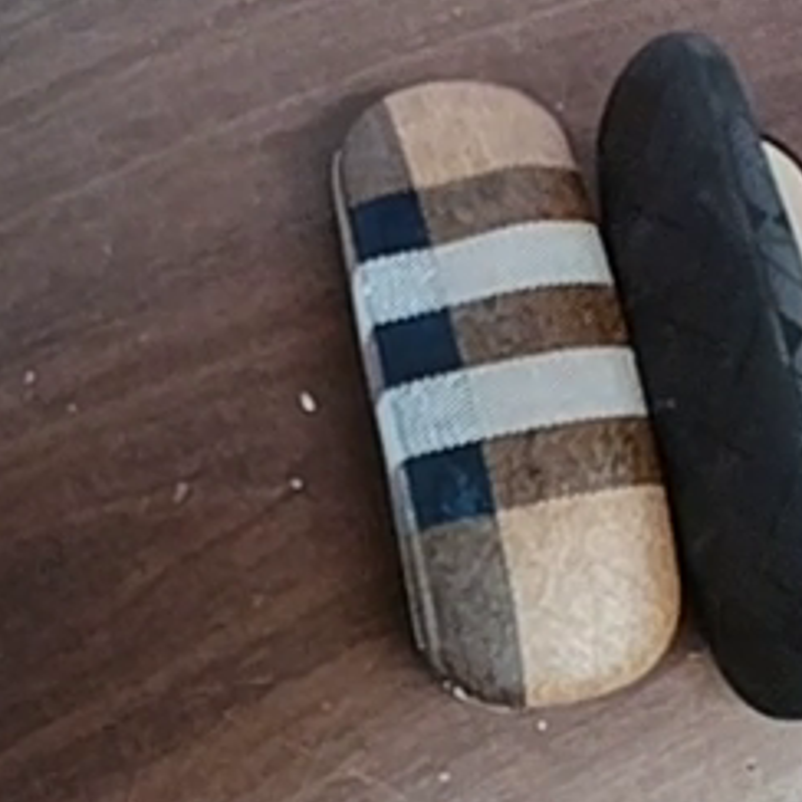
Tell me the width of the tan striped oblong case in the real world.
60 mm
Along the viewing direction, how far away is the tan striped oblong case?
242 mm
